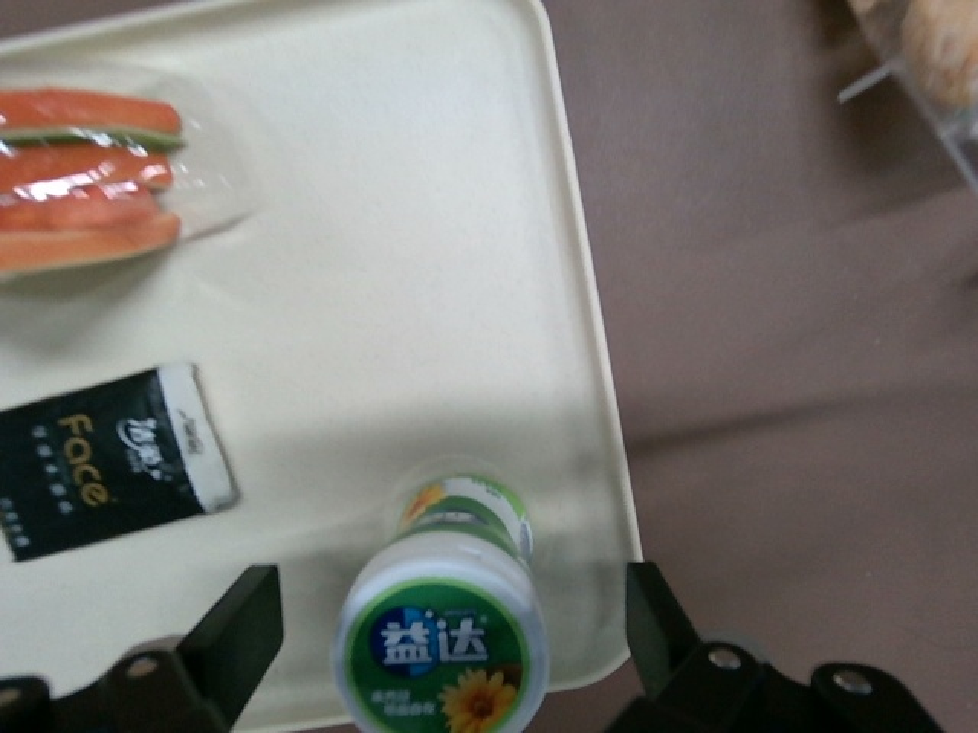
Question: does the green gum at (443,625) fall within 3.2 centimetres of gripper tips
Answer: Yes.

